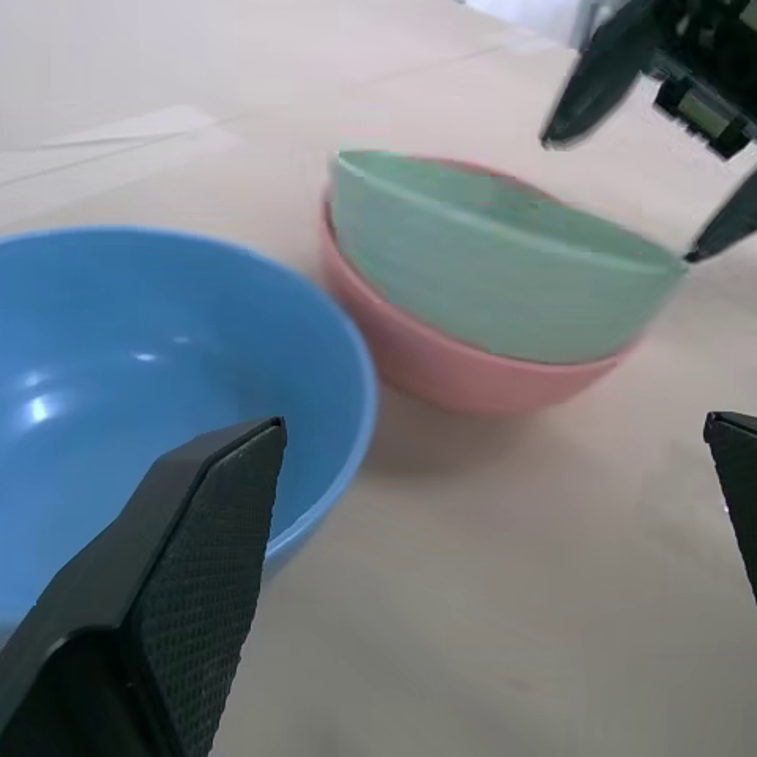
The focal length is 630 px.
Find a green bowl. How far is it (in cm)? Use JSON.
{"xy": [514, 272], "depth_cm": 18.7}
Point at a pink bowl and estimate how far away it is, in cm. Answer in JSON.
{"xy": [466, 379], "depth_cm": 21.0}
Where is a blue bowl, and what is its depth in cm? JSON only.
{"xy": [38, 377], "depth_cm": 19.7}
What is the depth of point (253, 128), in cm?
39.0
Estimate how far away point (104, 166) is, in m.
0.33
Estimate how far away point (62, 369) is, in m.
0.20
